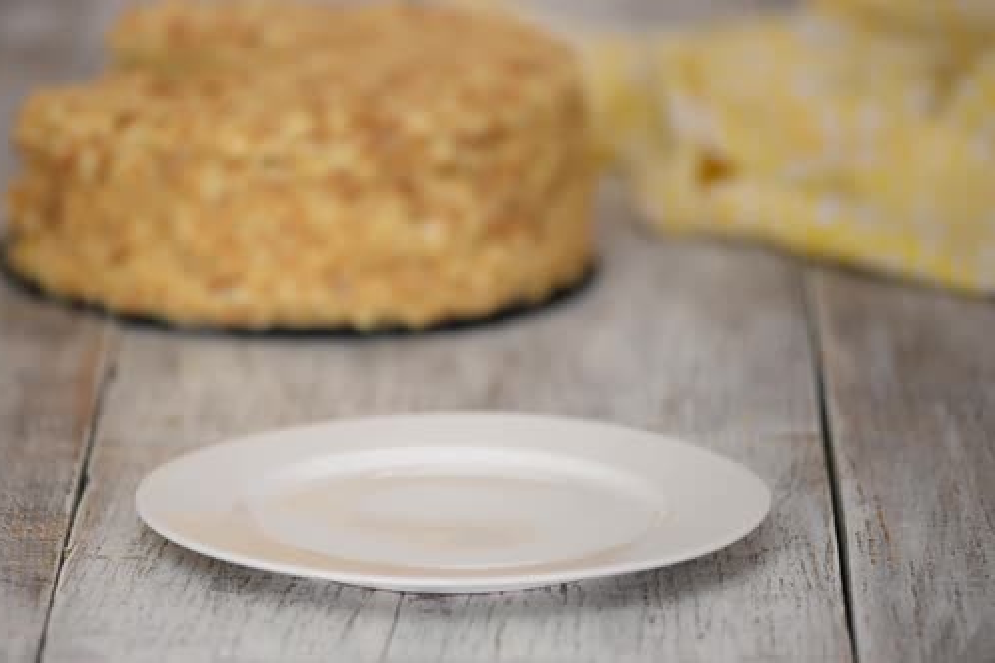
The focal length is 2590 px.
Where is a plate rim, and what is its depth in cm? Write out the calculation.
Position in the image: (452, 580)
Opposite edges: (140, 514), (764, 514)
Span in pixels = 764 - 140 = 624 px
Actual span: about 18.1 cm
Distance from the camera = focal length * actual span / span in pixels = 2590 * 18.1 / 624 = 75.1 cm
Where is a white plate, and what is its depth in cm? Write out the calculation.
Position in the image: (454, 504)
Opposite edges: (136, 504), (766, 504)
Span in pixels = 766 - 136 = 630 px
Actual span: about 19.8 cm
Distance from the camera = focal length * actual span / span in pixels = 2590 * 19.8 / 630 = 81.4 cm
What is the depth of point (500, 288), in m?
1.07
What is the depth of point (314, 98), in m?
1.04
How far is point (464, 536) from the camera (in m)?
0.80
